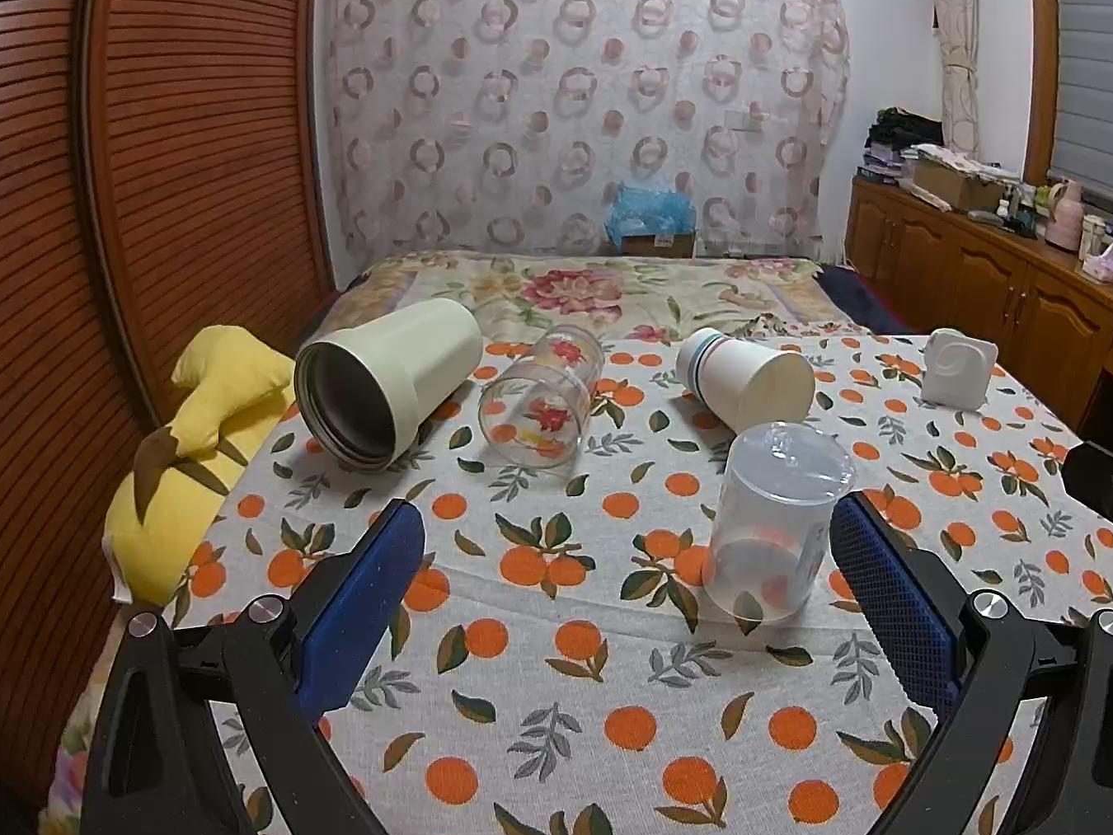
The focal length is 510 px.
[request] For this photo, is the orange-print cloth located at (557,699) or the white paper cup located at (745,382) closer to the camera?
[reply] The orange-print cloth
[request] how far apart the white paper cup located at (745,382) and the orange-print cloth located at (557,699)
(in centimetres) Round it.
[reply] 21cm
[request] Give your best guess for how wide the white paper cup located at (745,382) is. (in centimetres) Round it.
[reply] 6cm
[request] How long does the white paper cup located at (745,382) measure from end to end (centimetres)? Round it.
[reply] 10cm
